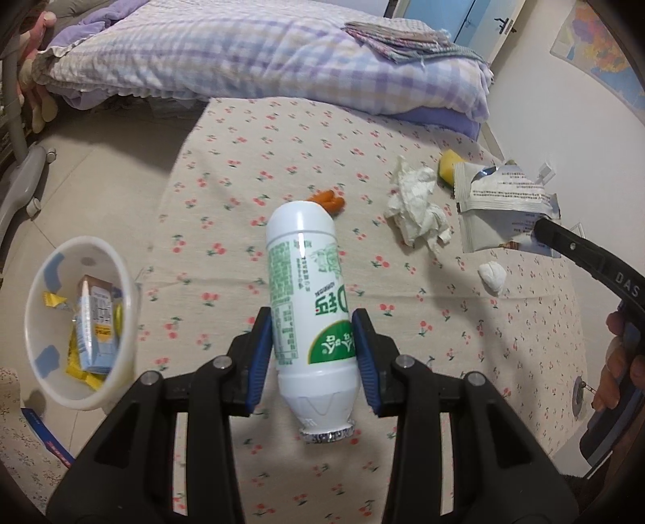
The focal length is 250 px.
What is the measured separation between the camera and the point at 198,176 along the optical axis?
246 millimetres

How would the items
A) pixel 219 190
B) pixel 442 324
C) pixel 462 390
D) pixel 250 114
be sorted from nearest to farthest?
pixel 462 390 < pixel 442 324 < pixel 219 190 < pixel 250 114

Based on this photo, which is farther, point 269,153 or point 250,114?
point 250,114

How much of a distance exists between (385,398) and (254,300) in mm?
142

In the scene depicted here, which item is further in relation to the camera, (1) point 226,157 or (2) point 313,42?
(2) point 313,42

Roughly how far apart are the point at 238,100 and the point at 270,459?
1.470 feet

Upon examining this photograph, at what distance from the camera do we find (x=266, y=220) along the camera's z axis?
223mm

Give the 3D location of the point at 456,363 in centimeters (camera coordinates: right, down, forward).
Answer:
(13.9, 10.6, 19.4)

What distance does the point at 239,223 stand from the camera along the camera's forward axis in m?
0.220

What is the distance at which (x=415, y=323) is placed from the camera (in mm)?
207

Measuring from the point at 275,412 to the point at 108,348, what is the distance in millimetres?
222

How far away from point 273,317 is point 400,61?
389mm

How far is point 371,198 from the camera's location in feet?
0.875

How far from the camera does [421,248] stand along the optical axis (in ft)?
0.815

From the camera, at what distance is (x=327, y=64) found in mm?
320

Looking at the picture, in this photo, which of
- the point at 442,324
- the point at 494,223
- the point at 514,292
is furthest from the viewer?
the point at 514,292

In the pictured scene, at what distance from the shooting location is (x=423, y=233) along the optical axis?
0.231 meters

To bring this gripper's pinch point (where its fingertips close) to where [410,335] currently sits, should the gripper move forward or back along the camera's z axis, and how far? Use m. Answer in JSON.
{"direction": "forward", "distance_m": 0.070}

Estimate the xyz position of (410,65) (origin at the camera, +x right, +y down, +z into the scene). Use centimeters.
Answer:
(14.6, -28.5, 27.2)

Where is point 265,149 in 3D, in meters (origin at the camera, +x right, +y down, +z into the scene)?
(-0.056, -0.123, 0.272)

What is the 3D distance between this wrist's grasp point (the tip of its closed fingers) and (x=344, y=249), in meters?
0.109

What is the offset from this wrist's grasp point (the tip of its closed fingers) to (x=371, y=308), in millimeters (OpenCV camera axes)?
(51, 12, 75)

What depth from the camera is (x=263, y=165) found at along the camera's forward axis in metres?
0.260

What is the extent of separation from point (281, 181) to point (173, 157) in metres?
0.607

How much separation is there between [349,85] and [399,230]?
24.5 cm

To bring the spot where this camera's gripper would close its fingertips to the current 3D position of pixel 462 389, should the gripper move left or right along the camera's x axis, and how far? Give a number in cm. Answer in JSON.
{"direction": "right", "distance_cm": 5.0}

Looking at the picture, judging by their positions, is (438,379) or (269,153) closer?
(438,379)
